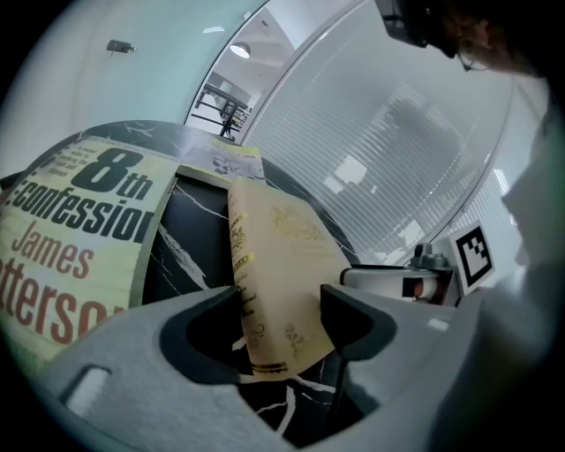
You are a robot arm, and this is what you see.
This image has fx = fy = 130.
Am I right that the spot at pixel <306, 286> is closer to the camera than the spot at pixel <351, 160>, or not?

Yep.

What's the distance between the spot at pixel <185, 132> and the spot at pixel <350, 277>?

530 mm.

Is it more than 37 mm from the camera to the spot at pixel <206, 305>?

Yep.

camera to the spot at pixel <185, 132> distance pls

308 mm.

